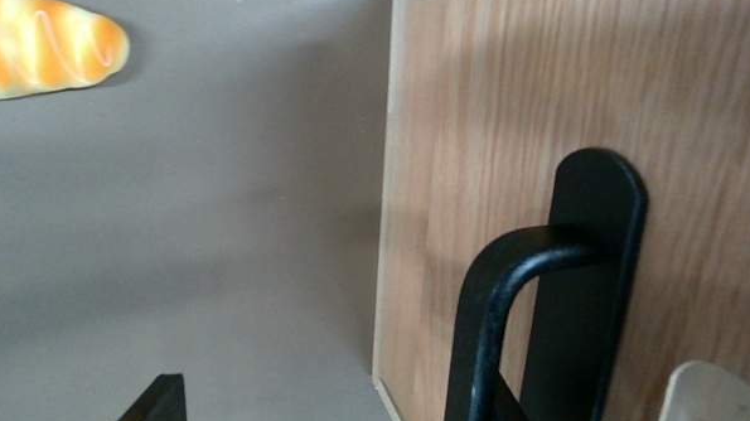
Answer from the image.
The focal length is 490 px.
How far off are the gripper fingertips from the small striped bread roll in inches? ~9.5 inches.
